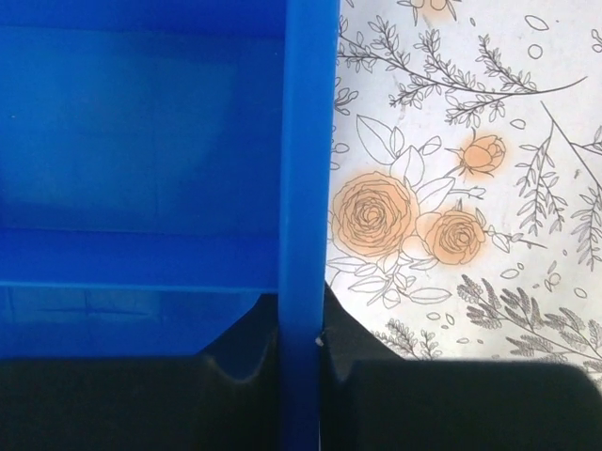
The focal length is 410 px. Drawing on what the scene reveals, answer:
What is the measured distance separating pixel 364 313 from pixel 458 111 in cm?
10.2

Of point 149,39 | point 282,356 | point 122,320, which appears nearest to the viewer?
point 282,356

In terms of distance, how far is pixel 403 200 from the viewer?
18.4 centimetres

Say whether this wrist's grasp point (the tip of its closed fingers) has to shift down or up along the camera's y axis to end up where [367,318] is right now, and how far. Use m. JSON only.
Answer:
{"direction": "down", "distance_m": 0.025}

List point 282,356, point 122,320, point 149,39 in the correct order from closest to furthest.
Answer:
point 282,356 < point 149,39 < point 122,320

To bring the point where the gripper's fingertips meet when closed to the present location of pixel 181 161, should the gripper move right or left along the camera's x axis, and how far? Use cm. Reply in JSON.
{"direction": "left", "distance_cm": 5.1}

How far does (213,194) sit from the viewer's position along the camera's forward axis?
17.5 cm

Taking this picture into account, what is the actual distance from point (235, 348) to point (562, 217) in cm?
17.7

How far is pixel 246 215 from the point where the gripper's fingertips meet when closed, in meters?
0.044

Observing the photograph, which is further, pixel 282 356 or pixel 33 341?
pixel 33 341

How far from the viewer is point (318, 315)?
9.6 cm

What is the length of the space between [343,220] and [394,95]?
59 millimetres

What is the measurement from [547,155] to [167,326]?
188 millimetres

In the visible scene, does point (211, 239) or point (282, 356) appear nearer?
point (282, 356)

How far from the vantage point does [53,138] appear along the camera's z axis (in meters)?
0.168

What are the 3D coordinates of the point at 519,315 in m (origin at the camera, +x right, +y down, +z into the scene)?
(0.109, 0.045, 0.199)

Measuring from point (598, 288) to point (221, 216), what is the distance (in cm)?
18.8

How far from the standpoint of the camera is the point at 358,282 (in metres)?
0.191

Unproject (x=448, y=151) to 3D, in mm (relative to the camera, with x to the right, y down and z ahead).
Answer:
(66, -33, 180)

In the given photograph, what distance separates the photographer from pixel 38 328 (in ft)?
0.585

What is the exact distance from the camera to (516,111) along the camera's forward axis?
0.581ft

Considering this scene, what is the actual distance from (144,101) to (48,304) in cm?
9.8

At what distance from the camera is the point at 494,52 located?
6.75 inches

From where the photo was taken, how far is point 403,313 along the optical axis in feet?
0.642

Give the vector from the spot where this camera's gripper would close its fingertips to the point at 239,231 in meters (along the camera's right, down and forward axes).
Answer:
(-0.027, -0.018, 0.030)

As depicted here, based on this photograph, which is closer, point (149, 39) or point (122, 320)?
point (149, 39)

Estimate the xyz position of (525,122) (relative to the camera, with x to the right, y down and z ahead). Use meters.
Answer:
(0.100, -0.046, 0.178)
